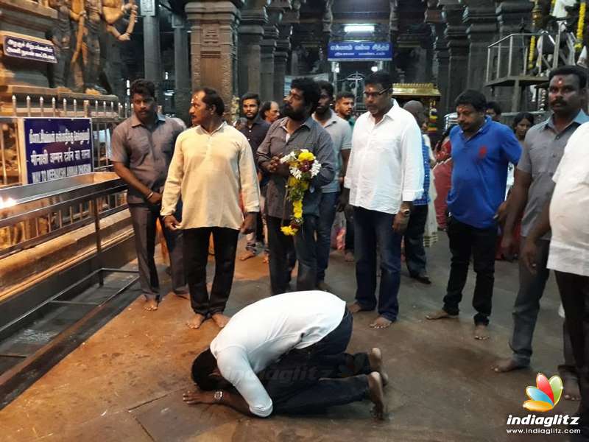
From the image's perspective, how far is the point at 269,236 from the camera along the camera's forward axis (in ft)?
12.2

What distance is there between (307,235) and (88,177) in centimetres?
201

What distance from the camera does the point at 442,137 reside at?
24.5 ft

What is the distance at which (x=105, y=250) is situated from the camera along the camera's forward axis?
489cm

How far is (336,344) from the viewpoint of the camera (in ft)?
7.99

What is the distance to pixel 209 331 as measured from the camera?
3500mm

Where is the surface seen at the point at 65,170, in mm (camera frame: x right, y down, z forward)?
(-1945, -429, 4129)

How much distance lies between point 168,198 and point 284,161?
90 centimetres

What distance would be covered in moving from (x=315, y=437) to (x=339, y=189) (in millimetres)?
2605

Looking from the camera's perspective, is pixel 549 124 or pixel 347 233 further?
pixel 347 233

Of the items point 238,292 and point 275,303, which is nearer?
point 275,303

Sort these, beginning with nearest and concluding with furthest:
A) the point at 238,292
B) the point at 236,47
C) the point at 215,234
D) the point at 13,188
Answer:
the point at 13,188, the point at 215,234, the point at 238,292, the point at 236,47

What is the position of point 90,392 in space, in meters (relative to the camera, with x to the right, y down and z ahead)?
(-1.13, 0.95, 2.70)

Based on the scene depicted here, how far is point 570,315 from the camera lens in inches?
88.8

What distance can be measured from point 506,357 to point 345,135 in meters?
2.28

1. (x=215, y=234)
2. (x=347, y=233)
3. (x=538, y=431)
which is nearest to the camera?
(x=538, y=431)

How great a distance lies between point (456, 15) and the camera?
12.4 meters

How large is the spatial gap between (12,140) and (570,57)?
25.2 feet

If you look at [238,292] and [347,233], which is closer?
[238,292]

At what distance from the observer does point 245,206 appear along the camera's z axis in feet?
11.6

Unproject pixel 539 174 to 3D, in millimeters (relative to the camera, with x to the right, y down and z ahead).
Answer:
(1375, -258, 2725)

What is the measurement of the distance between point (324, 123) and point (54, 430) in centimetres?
316

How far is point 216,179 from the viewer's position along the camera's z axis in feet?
11.0
